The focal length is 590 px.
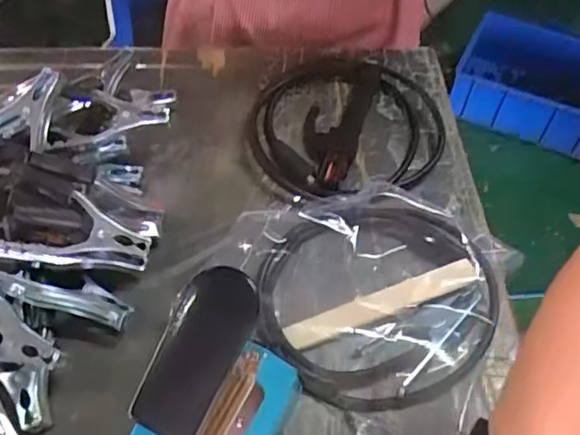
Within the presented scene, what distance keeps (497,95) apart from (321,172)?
135.5 centimetres

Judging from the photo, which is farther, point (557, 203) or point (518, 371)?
point (557, 203)

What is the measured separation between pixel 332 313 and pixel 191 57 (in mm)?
424

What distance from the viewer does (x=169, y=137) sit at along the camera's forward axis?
69.1 centimetres

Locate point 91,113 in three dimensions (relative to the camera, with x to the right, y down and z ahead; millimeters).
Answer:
(-231, -121, 681)

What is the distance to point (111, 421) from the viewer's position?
505mm

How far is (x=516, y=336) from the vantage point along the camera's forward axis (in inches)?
23.05

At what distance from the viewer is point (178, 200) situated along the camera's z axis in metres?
0.659

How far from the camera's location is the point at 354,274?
591 mm

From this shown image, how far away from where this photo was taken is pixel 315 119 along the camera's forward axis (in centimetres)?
72.6

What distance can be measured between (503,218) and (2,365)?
1.501m

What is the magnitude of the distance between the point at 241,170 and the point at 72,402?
305 millimetres

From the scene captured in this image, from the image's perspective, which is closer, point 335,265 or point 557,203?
point 335,265

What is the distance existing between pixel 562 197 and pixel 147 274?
61.14 inches

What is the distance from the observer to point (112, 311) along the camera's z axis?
53.3 centimetres

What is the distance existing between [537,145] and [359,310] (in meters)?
1.592

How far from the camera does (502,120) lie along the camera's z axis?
6.187 feet

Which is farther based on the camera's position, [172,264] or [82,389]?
[172,264]

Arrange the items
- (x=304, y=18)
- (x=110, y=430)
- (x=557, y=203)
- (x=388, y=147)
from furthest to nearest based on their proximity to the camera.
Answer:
(x=557, y=203), (x=304, y=18), (x=388, y=147), (x=110, y=430)

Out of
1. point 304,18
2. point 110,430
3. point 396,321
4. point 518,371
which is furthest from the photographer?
point 304,18

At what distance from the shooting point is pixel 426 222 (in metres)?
0.636

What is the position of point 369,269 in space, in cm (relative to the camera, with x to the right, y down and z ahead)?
(8.1, 5.3, 59.4)

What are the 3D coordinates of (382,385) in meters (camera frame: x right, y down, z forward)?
(0.085, 0.155, 0.539)
